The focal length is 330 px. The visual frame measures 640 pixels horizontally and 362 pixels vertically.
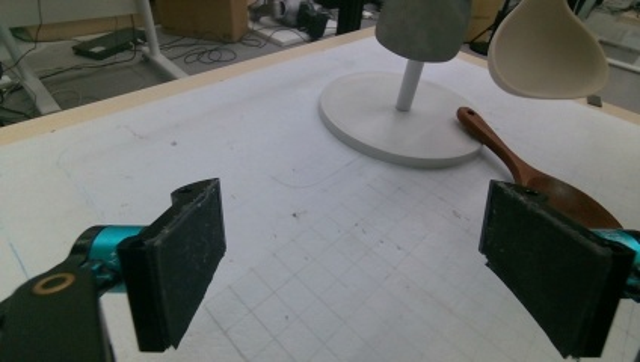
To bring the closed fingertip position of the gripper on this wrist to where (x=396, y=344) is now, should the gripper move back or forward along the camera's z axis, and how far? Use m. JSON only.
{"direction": "forward", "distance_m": 0.092}

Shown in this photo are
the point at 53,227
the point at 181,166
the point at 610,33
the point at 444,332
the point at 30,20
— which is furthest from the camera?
the point at 610,33

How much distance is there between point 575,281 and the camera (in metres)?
0.063

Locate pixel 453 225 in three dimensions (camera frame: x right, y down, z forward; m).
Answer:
(0.116, 0.039, 0.285)

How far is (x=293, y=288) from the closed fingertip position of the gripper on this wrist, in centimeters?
13.5

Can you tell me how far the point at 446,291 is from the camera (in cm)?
23.6

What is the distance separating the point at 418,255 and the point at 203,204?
0.693 feet

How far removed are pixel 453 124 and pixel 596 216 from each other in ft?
0.552

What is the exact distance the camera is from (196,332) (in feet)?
0.653

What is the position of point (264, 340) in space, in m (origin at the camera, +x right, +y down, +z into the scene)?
(-0.034, 0.098, 0.200)

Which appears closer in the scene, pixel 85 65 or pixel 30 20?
pixel 30 20

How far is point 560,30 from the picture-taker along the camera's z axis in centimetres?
22.8

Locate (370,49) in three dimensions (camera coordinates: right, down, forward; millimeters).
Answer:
(91, -238, 591)

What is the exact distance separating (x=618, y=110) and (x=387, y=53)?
39.1 centimetres

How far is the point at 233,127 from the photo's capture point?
365 mm

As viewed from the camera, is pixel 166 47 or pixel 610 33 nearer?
pixel 166 47

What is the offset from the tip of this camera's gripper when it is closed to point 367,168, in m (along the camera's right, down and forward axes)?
(0.038, -0.020, 0.219)

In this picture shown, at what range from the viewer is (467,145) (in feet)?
1.187

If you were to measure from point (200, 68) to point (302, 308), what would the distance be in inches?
75.80

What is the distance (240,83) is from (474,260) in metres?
0.353

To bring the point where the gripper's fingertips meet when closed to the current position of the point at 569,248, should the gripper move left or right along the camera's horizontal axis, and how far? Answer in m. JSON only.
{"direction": "right", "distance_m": 0.040}

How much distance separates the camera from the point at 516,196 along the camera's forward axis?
0.082 metres

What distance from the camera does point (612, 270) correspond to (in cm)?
5.7

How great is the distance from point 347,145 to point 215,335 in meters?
0.229

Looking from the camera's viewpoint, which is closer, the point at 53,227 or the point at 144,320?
the point at 144,320

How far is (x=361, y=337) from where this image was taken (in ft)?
0.679

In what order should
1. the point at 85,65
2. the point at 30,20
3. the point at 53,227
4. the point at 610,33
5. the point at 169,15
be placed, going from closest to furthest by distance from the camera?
the point at 53,227 → the point at 30,20 → the point at 85,65 → the point at 169,15 → the point at 610,33
